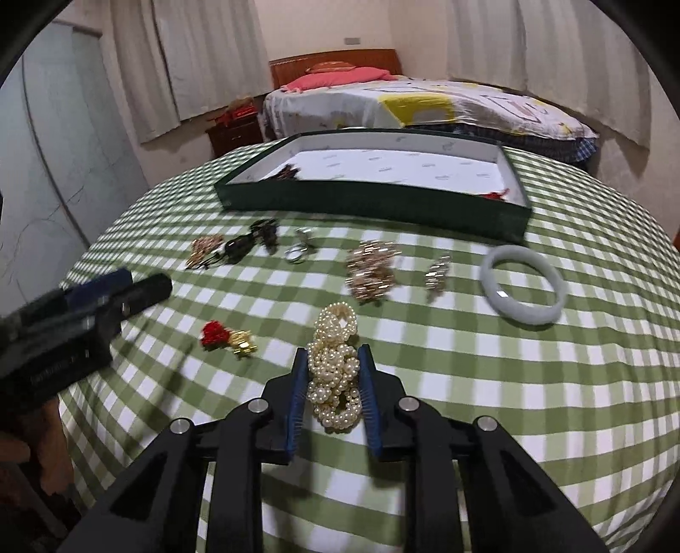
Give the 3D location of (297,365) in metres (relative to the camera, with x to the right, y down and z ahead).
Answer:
(-0.014, 0.030, 0.103)

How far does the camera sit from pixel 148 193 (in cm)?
49.0

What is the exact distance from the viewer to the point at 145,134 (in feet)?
5.286

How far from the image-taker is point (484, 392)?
0.104m

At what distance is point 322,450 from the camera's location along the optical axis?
10.1 cm

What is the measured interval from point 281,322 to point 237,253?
86 millimetres

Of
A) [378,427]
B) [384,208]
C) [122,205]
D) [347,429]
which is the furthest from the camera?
[122,205]

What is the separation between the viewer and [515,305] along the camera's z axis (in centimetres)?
12.4

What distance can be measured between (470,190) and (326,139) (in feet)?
0.820

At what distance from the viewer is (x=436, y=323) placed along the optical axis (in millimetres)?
138

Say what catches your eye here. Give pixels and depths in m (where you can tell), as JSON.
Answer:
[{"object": "red charm", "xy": [215, 334], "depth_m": 0.149}, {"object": "green-checked counter", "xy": [467, 383], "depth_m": 0.110}, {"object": "jade bangle", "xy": [523, 287]}, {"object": "pearl strand", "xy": [336, 374]}, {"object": "green tray", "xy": [373, 204], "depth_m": 0.207}]

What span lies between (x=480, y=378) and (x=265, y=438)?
4.09 inches

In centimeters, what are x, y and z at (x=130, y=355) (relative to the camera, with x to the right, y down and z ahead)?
(-15.9, 5.0, 15.6)

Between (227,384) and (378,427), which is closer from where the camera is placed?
(378,427)

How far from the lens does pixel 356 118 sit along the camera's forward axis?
0.579 metres

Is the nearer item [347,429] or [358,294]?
[347,429]

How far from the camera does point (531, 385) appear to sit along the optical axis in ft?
0.323

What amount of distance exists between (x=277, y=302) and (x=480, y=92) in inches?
50.12
